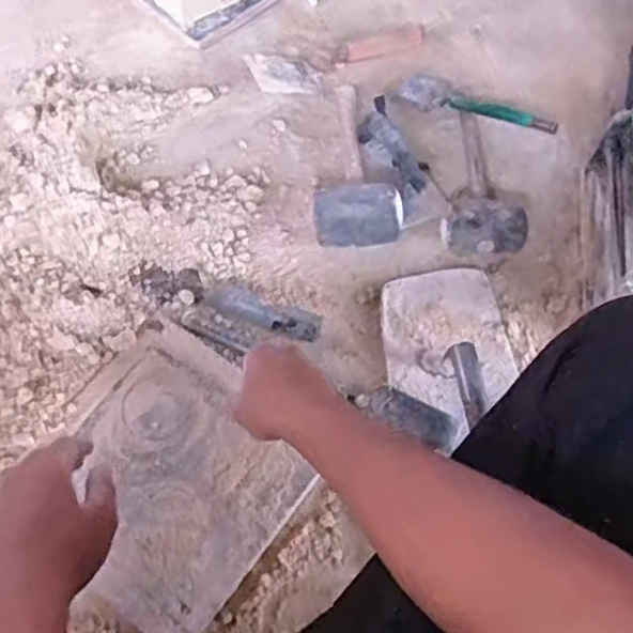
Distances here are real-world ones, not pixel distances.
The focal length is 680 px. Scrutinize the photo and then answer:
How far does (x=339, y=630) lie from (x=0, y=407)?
1.323 feet

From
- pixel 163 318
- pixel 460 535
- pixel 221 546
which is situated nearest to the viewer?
pixel 460 535

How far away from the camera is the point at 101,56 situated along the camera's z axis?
3.110 feet

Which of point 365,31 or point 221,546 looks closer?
point 221,546

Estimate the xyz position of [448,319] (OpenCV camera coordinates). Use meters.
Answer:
(0.145, 0.003, 0.748)

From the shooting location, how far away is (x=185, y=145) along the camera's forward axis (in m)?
0.875

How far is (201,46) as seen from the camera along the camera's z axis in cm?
94.7

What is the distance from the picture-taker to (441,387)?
2.314ft

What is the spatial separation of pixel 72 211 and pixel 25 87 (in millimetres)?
253

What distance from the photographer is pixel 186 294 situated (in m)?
0.744

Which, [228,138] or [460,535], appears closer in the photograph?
[460,535]

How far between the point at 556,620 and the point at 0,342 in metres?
0.624

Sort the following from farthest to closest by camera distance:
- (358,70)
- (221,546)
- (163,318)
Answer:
(358,70)
(163,318)
(221,546)

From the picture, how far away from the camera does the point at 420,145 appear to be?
898 millimetres

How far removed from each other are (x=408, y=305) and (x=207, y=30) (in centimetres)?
50.1

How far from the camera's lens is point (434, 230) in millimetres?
803

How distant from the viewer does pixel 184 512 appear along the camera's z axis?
2.081 feet

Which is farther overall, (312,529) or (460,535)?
(312,529)

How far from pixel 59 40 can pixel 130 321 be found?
0.484 m

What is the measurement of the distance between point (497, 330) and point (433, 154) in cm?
27.7

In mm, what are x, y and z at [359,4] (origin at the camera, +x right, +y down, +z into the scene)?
(64, -458, 999)

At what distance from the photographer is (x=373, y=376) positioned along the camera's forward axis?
710 mm

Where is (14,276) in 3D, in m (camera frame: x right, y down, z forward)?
(-0.335, -0.044, 0.754)
